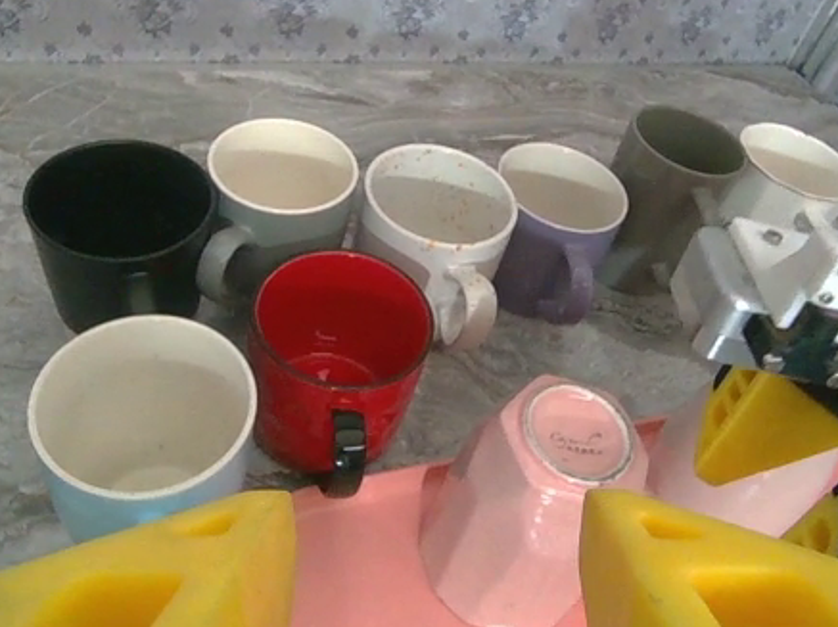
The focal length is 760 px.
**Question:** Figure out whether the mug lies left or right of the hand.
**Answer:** right

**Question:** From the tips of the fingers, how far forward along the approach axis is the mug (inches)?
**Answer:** 5.7

